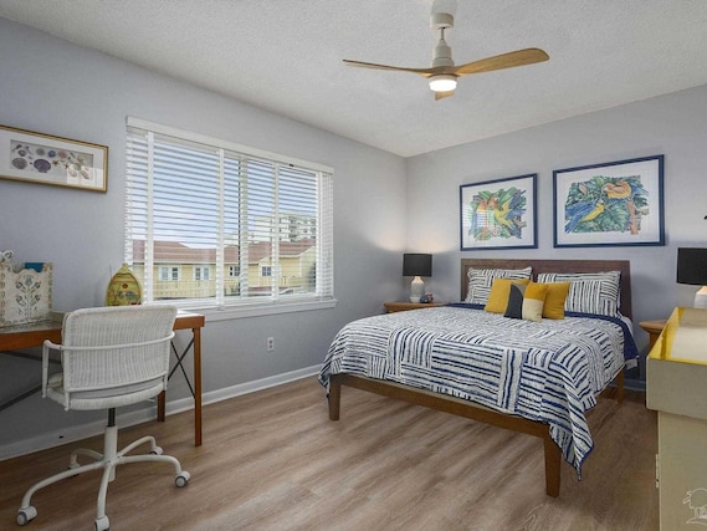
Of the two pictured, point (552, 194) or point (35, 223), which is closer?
point (35, 223)

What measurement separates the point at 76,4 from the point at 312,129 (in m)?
2.18

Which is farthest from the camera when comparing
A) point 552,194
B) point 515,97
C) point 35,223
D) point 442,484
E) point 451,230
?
point 451,230

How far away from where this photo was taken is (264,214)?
371 centimetres

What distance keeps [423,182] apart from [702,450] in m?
4.76

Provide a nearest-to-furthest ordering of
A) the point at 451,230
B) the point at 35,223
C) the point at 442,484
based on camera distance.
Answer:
the point at 442,484
the point at 35,223
the point at 451,230

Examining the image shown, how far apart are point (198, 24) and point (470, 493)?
3006 mm

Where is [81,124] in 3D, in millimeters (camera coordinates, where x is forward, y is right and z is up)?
(2613, -1775, 917)

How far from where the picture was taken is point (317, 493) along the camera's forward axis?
199 cm

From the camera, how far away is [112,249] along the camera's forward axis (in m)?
2.75

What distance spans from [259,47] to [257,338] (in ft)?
7.60

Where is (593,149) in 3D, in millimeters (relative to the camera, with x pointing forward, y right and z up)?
(3806, 2298, 1107)

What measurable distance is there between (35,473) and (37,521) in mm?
525

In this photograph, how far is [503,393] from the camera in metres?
2.15

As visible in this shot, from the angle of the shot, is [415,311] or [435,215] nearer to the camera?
[415,311]

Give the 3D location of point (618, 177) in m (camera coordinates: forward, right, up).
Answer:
(3.66, 2.44, 0.81)

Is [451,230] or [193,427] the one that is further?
[451,230]

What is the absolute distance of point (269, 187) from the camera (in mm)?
3750

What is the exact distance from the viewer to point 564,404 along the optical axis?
1.95 m

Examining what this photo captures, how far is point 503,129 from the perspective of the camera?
4253mm

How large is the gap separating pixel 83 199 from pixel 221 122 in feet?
4.08

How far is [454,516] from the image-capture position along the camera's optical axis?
180cm

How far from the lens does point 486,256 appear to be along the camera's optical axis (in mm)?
4559
